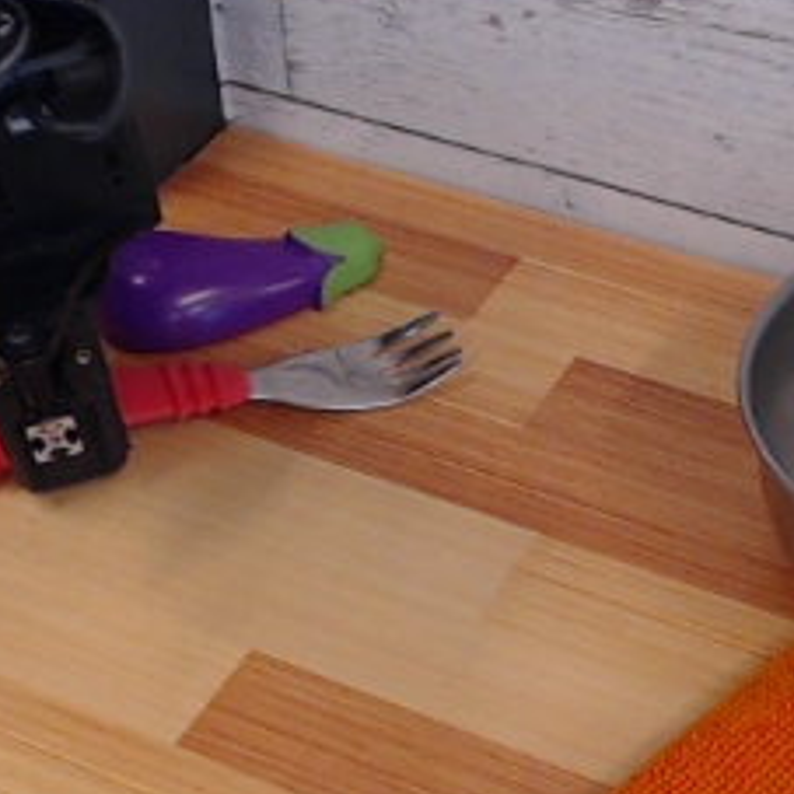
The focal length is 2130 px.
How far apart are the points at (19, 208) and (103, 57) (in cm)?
3.9
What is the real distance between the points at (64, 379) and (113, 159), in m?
0.050
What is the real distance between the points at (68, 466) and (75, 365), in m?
0.039
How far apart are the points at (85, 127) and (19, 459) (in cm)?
8.2
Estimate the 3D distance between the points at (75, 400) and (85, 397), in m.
0.002
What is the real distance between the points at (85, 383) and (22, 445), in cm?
2.9
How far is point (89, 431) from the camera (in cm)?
49.2
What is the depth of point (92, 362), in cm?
46.7
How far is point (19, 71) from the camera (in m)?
0.429
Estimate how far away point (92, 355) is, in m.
0.466
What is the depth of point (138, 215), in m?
0.462
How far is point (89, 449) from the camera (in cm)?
49.6
